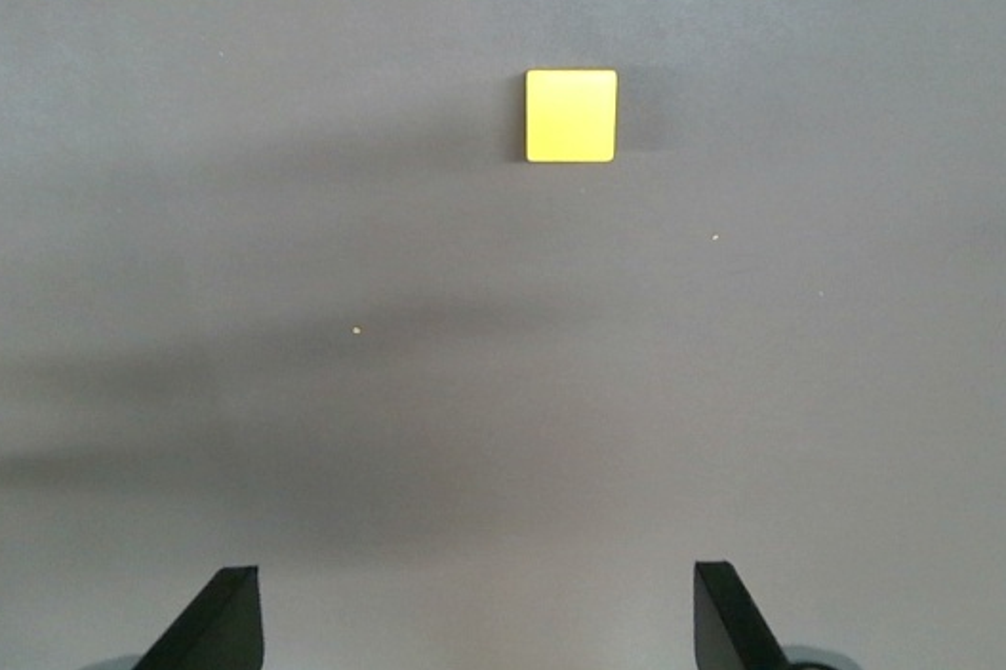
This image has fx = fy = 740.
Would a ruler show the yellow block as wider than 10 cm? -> nope
